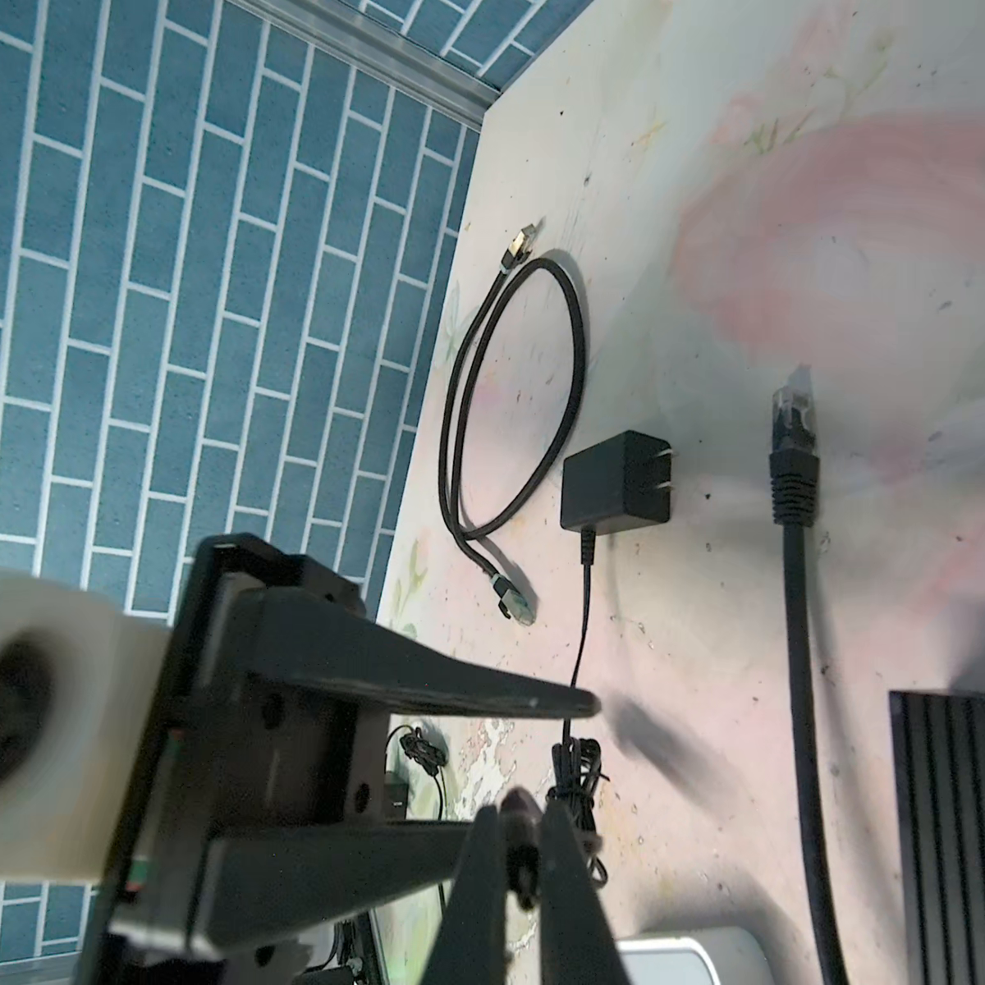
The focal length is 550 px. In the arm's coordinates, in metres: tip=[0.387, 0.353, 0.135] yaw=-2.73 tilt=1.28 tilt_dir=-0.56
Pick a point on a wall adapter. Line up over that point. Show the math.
Wall adapter: at (620, 474)
Where the gripper would land: (509, 832)
Gap right in the picture ≈ -0.064 m (measured parallel to the ground, though from here the point appears right of the landing spot)
Gap up in the picture ≈ 0.120 m
Picture right, in the arm's axes = (cos(yaw), sin(yaw)) = (cos(-2.73), sin(-2.73)) = (-0.916, -0.400)
Picture up, in the arm's axes = (-sin(yaw), cos(yaw)) = (0.400, -0.916)
Move = gap right × picture right + gap up × picture up = -0.064 × (-0.916, -0.400) + 0.120 × (0.400, -0.916) = (0.107, -0.084) m
New position = tip + move = (0.387, 0.353) + (0.107, -0.084) = (0.494, 0.269) m
Distance to move = √(0.107² + (-0.084)²) = 0.136 m
Lined up to begin with (within 0.02 m)? 0.136 ≥ 0.02, so no
